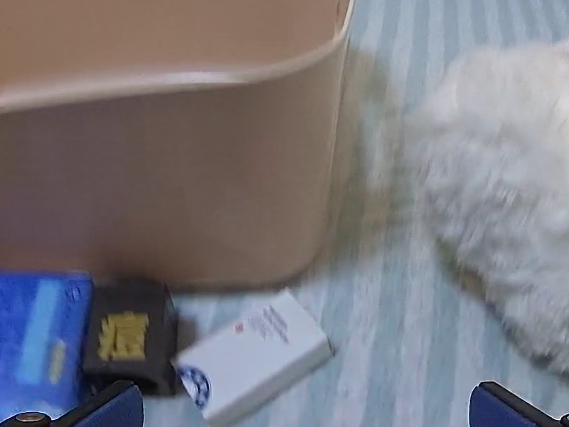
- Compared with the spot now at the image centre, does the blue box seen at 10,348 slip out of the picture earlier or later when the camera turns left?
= later
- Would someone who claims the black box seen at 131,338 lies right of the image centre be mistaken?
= yes
